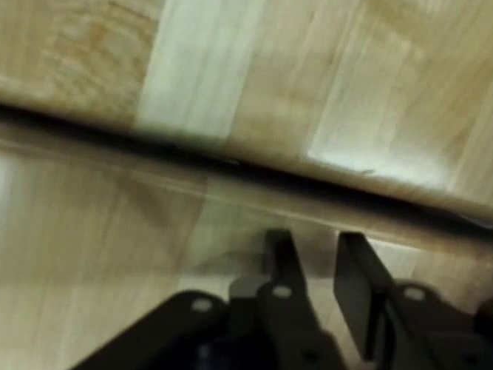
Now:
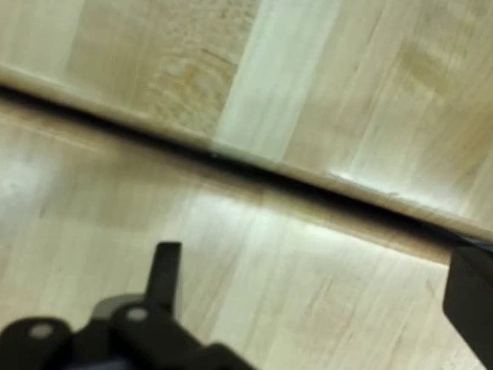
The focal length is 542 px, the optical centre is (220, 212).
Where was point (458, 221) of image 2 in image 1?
[447, 197]
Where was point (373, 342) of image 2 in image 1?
hidden
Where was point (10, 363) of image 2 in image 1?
on the gripper
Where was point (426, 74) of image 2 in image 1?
[399, 19]
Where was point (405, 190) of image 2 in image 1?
[382, 166]
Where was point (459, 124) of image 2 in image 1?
[443, 81]
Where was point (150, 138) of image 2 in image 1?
[56, 122]
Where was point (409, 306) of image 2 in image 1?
hidden
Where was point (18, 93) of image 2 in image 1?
out of view
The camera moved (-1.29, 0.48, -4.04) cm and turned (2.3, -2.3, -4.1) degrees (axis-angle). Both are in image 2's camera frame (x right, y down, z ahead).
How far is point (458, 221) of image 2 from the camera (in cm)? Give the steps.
Same point in image 1: (447, 197)
Lens distortion: small
Without the rotation = (447, 197) rotated by (-2.3, 2.3, 4.1) degrees = (473, 236)
Parallax in x = 473 - 458 = 15 px
Pixels from centre = 473 - 220 = 253 px
Depth = (focal length * move right - pixels from centre * move ahead) / parallax = (542 * (-1.29) - 253 * (-4.04)) / 15 = (-699.18 - (-1022.12)) / 15 = 322.94 / 15 = 21.5 cm
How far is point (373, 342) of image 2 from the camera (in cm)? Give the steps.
Same point in image 1: hidden, so can't triangulate
Depth by eye ~ 22.9 cm
